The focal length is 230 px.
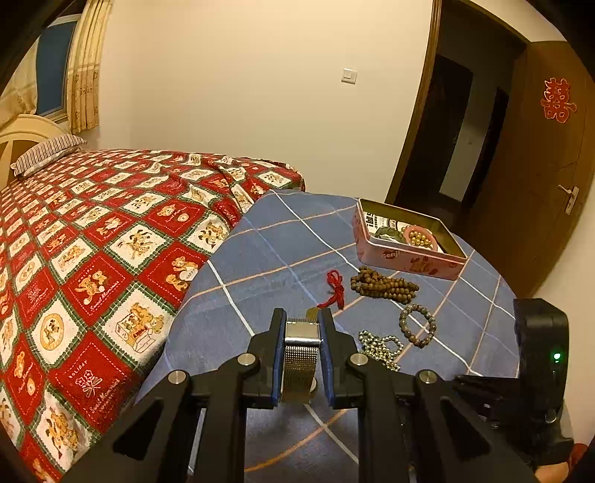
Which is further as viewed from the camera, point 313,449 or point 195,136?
point 195,136

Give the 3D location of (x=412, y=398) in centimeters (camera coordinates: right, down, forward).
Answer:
(3.9, 4.9, 6.1)

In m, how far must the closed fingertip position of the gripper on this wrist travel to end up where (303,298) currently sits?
0.14

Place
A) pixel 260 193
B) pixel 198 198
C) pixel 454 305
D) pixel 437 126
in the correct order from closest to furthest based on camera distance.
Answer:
pixel 454 305 → pixel 198 198 → pixel 260 193 → pixel 437 126

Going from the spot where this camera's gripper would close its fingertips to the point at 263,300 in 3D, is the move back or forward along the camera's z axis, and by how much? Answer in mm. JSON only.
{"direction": "forward", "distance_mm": 116}

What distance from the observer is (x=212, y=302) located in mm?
225

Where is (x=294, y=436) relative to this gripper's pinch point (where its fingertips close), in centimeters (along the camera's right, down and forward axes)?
(-0.4, 10.5, 0.6)

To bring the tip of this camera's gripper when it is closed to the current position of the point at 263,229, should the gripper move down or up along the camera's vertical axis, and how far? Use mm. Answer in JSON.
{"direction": "up", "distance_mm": 77}

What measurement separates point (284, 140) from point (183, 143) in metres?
0.88

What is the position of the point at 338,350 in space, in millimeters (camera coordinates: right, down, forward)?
(15, 38, 85)

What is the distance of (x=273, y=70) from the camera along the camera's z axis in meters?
1.12

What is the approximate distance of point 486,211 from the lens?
4.229 ft

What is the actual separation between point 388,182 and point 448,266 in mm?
1257

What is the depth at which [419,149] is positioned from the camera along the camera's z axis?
2487 millimetres

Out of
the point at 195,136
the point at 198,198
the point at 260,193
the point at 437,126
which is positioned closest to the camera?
the point at 198,198

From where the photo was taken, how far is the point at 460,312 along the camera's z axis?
0.923ft

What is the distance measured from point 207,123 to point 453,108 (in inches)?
115.04

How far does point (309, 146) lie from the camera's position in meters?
1.40

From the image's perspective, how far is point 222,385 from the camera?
0.06 meters

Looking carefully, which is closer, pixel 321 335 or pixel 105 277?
pixel 321 335

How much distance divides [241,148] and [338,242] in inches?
56.83

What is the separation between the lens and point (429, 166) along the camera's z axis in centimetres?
257.8

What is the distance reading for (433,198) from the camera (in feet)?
9.28

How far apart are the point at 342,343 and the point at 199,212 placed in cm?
35.6

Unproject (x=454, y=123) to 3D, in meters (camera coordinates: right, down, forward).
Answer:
(2.051, -1.760, 2.133)

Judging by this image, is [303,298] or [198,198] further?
[198,198]

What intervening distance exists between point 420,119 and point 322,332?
154.2 cm
